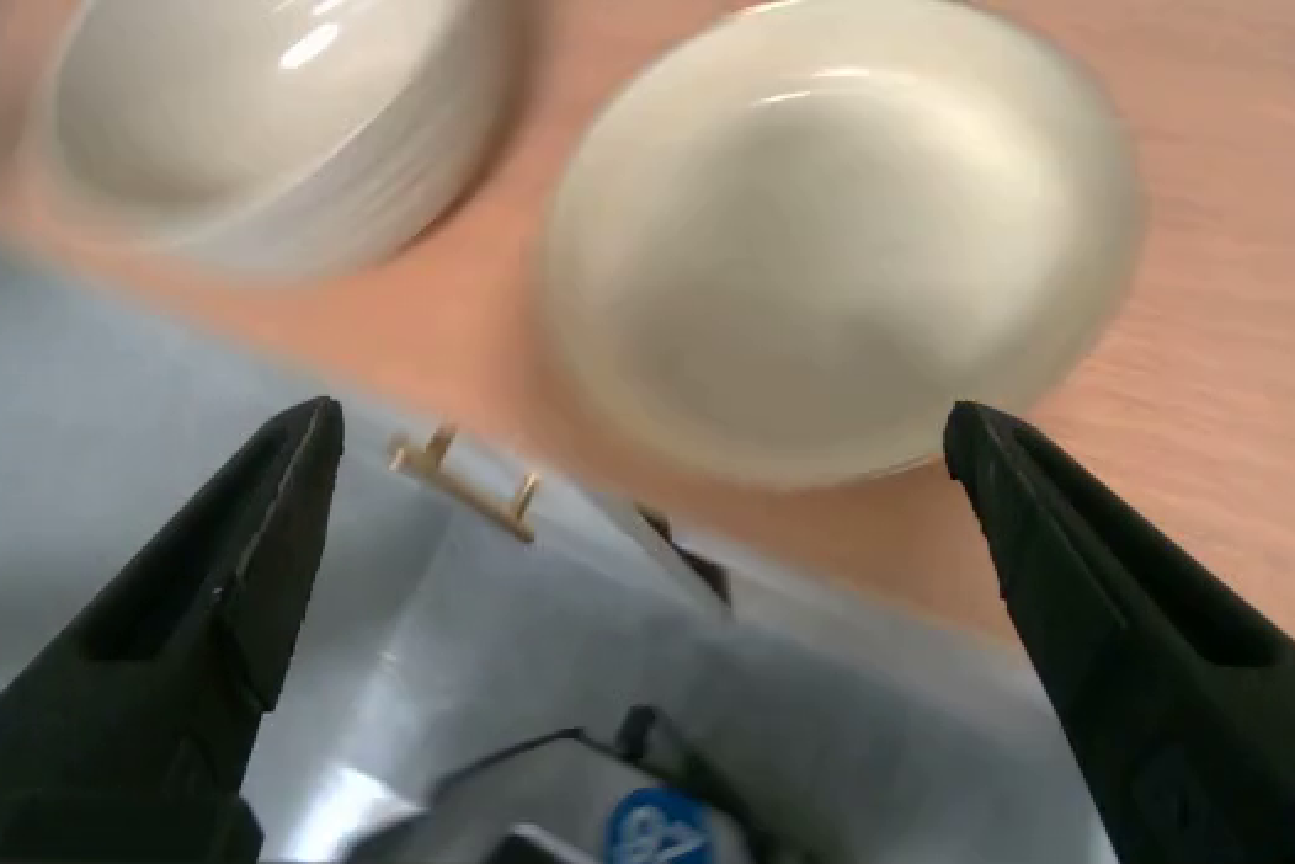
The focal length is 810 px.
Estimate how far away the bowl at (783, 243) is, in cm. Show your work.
Actual span ≈ 15.9 cm
Endpoints: (545, 243), (1138, 243)
Span in the image = 1138 − 545 = 593 px
Depth = focal length × actual span ÷ span in the image = 810 × 15.9 ÷ 593 = 21.7 cm
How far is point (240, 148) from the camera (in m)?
0.343
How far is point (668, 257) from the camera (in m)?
0.256
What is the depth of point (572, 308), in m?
0.249
